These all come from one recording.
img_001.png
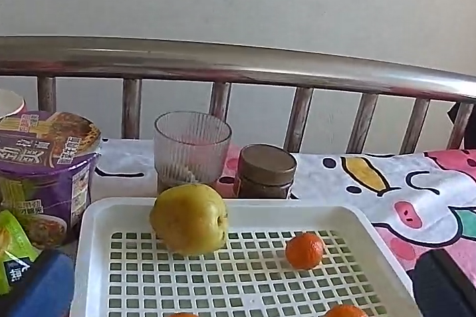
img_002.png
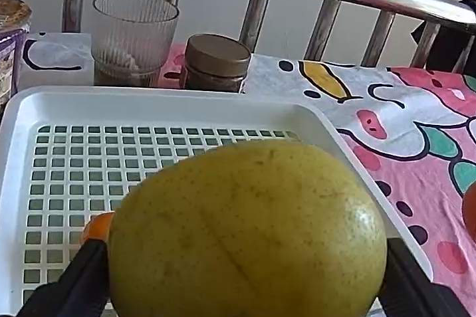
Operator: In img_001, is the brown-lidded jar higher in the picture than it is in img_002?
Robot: no
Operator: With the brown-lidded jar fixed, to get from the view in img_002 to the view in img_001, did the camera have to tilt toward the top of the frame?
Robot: yes
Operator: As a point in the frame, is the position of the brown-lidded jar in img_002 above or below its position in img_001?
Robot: above
